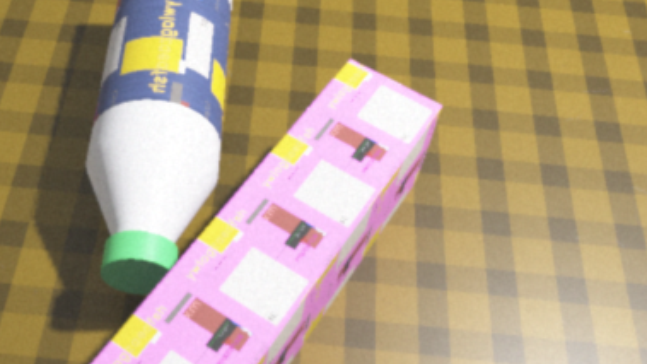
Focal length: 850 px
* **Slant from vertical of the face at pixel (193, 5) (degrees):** 65
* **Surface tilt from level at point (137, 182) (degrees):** 27
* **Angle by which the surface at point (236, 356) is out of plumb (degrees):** 90
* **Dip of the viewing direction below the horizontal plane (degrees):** 54
